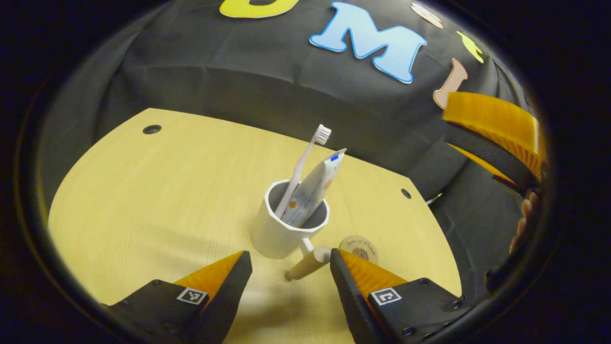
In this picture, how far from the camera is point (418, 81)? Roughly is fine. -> about 426 mm
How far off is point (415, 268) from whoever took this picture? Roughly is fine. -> about 296 mm
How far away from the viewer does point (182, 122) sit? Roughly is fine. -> about 392 mm
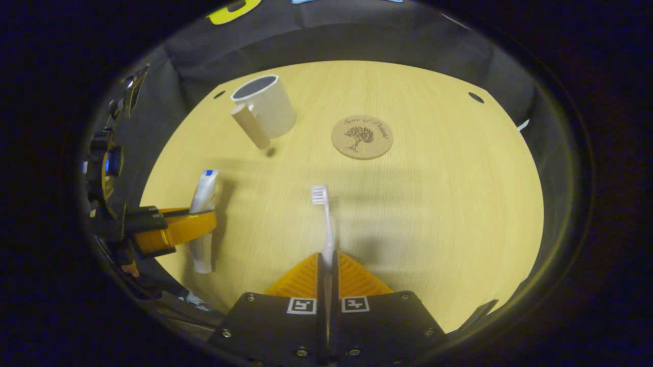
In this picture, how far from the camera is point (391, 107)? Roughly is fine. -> about 260 mm
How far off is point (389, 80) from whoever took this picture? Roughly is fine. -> about 304 mm
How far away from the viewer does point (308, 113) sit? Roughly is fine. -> about 279 mm
